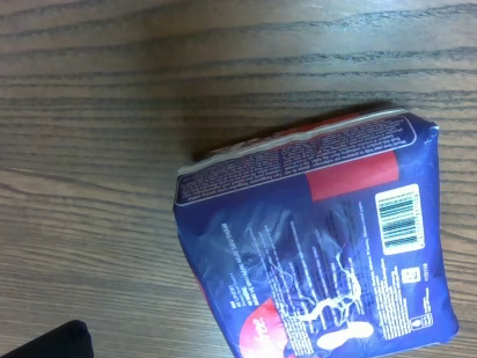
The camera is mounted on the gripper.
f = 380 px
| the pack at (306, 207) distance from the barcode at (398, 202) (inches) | 1.6 |
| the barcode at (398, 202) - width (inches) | 0.8 |
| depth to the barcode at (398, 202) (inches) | 6.3 |
